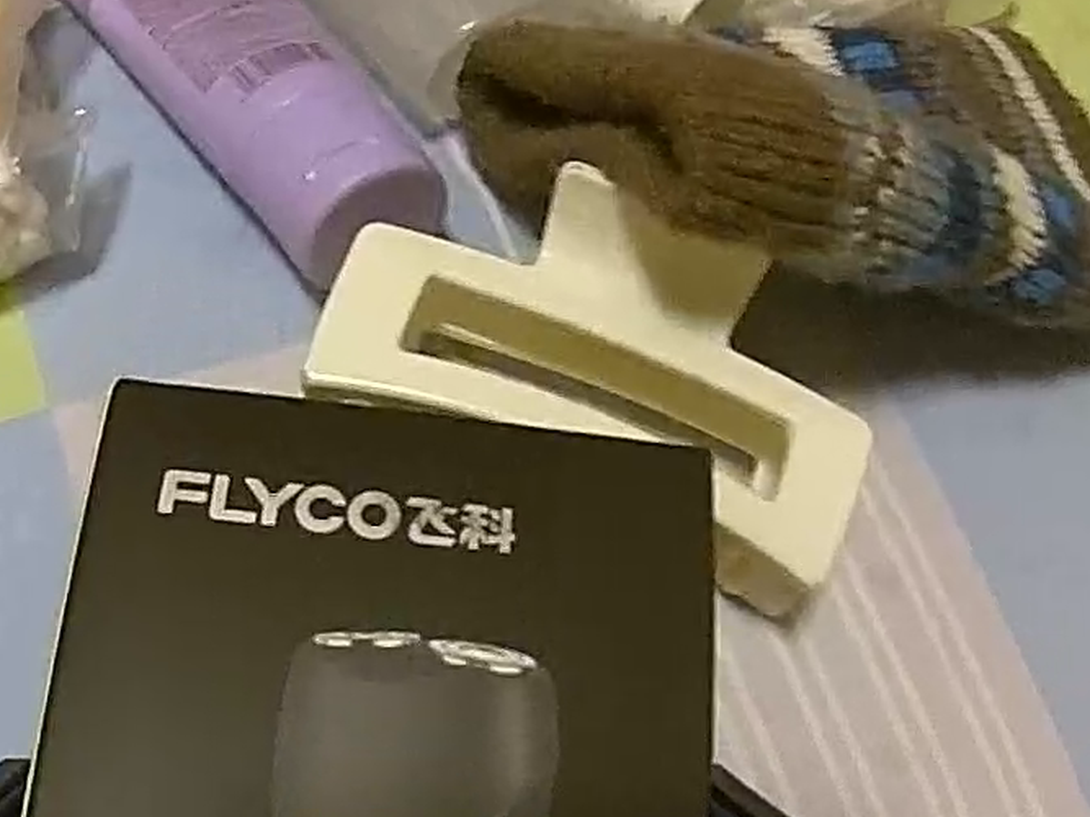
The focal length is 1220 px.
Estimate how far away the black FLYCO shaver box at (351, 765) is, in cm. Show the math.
True span ≈ 6.8 cm
Edges: (41, 735), (704, 801)
Span in pixels = sqrt((704 - 41)^2 + (801 - 735)^2) = 666 px
Distance = focal length * true span / span in pixels = 1220 * 6.8 / 666 = 12.5 cm
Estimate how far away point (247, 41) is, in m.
0.20
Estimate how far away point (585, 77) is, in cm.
17.6
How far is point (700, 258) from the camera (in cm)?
17.6
